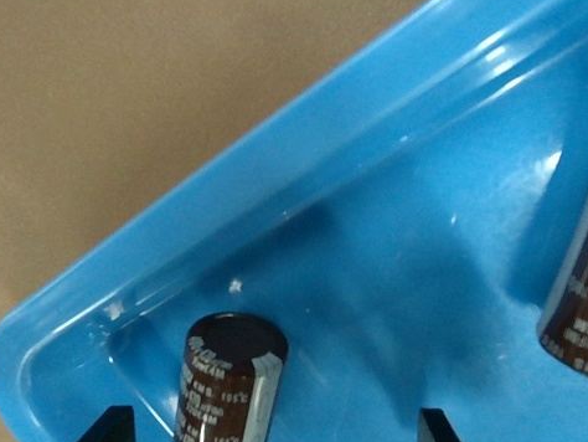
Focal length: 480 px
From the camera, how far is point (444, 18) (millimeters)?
I'd estimate 89 mm.
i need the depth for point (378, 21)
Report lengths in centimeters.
Around 11.9 cm.
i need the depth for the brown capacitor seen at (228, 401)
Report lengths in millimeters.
Roughly 127 mm from the viewpoint.
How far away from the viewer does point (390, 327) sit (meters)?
About 0.142 m from the camera.
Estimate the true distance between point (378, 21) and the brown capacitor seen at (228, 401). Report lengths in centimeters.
Approximately 10.4 cm.
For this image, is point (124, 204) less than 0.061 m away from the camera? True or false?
false
